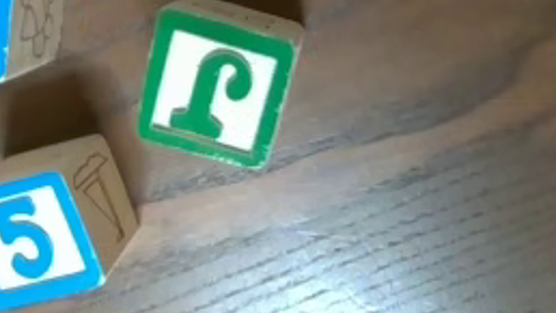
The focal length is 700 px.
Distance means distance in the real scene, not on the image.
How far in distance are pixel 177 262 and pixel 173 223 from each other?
0.039 feet

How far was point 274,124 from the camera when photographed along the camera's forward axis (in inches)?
6.05

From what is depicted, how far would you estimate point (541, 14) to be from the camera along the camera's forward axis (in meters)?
0.17

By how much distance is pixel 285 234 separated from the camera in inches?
7.67

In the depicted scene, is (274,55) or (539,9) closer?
(274,55)

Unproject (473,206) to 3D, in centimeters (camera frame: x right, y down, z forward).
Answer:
(5.3, 1.4, 18.7)

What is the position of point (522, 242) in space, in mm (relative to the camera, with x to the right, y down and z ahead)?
(68, 24, 189)

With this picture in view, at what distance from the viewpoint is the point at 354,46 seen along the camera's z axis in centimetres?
17.7

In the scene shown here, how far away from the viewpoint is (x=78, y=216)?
0.17m

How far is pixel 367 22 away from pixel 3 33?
0.08m

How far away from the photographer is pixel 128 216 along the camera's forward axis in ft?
0.63

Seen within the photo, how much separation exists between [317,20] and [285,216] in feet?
0.18

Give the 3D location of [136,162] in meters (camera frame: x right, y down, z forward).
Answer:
(-0.037, 0.002, 0.192)

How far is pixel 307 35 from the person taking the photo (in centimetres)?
17.7

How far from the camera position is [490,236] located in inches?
7.47

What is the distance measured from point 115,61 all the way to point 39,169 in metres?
0.04

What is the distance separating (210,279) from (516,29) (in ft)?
0.35

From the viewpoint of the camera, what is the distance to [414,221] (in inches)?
7.49

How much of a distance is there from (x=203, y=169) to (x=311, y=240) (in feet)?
0.12
